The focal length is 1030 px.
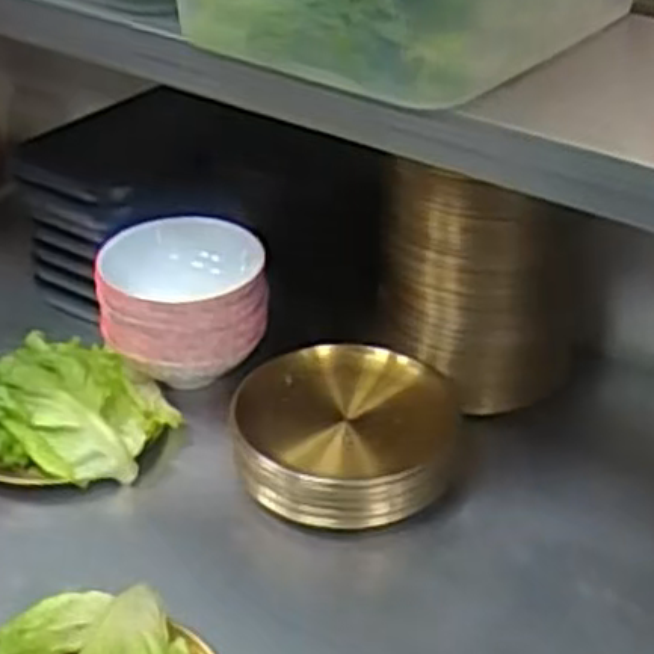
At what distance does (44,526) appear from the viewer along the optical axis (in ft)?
2.440

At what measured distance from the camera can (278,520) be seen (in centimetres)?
75.0

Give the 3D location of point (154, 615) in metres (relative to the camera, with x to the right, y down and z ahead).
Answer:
(-0.102, 0.171, 0.632)

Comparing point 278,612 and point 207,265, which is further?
point 207,265

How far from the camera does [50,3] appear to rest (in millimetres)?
748

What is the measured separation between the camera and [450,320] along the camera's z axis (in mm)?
803

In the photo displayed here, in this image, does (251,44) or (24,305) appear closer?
(251,44)

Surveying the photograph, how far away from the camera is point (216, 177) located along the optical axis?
850mm

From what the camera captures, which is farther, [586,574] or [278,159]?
[278,159]

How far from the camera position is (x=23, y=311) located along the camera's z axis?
0.996m

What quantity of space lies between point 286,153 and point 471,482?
294 mm

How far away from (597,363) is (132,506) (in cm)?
40.4

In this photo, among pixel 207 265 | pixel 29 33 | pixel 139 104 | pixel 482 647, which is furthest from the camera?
pixel 139 104

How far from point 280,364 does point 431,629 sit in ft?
0.786

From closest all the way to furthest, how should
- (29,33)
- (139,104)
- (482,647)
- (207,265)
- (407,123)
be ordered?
1. (407,123)
2. (482,647)
3. (29,33)
4. (207,265)
5. (139,104)

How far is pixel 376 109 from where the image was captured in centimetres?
59.2

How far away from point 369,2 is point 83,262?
0.469 m

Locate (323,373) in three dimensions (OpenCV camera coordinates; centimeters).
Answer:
(-0.2, 3.7, 82.2)

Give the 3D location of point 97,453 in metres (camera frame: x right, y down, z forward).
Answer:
(-0.166, 0.091, 0.765)

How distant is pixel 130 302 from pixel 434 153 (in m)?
0.310

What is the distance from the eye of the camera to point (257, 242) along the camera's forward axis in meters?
0.870

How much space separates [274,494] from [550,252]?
0.278 metres

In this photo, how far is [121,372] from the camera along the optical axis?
83.9 cm
